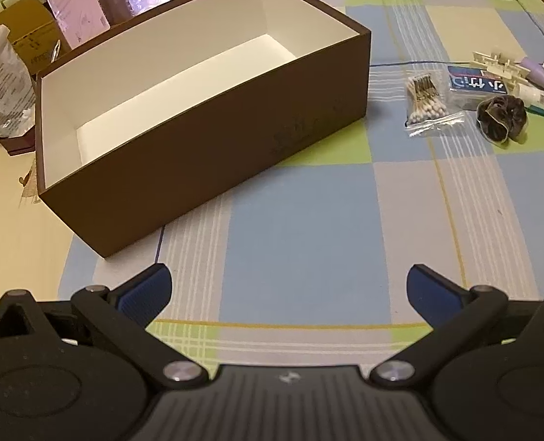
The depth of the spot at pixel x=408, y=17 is 19.6 in.
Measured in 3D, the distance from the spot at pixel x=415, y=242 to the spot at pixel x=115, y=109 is 17.3 in.
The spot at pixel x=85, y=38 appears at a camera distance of 43.5 in.
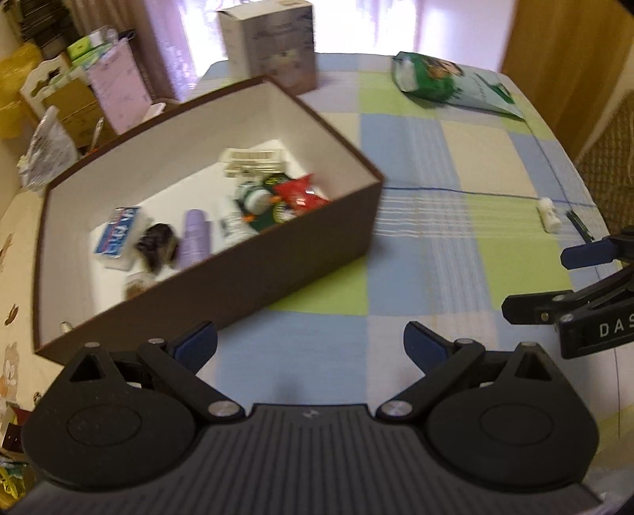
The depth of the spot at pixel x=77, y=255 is 12.1 in.
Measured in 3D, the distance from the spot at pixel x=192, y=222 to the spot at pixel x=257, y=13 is 13.1 in.
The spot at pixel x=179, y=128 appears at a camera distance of 13.2 in.
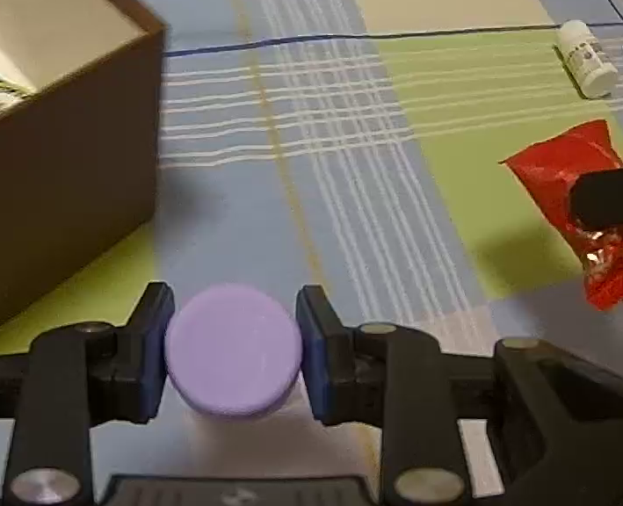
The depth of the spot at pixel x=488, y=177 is 13.4 in.
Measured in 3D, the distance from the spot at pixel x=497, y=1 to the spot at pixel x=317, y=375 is 14.9 in.
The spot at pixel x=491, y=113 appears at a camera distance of 14.3 in.
